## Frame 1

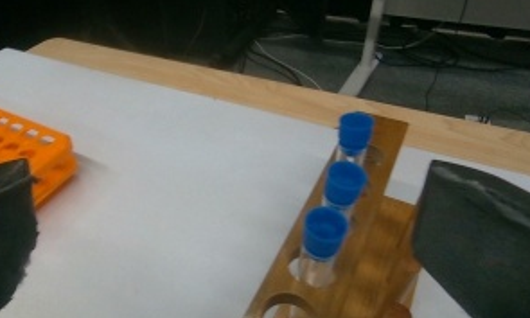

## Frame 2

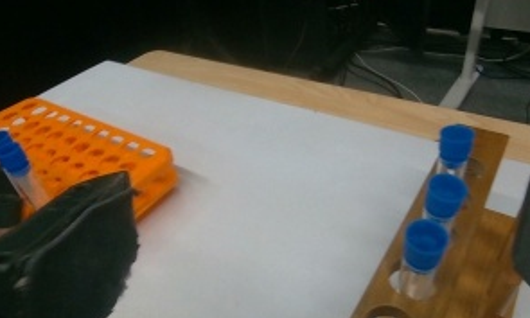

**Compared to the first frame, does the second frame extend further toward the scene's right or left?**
left

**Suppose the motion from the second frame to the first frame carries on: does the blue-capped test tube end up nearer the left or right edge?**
left

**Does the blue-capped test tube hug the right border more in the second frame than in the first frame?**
yes

